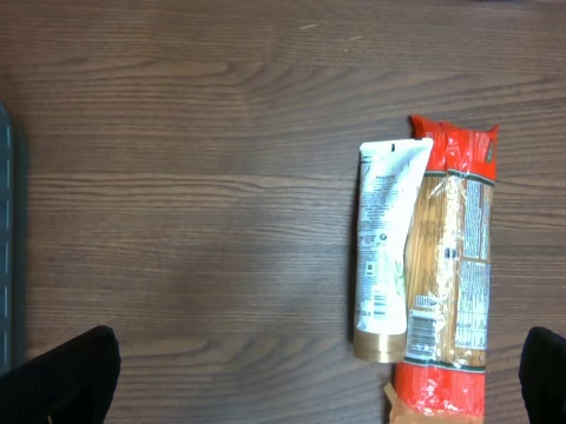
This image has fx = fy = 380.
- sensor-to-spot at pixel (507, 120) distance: 405 millimeters
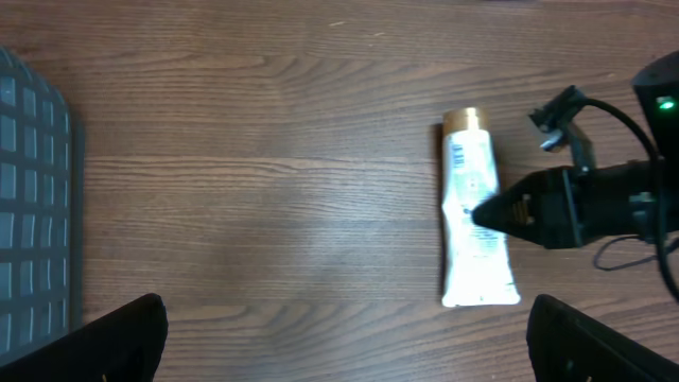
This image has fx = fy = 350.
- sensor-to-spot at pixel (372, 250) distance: 389 millimeters
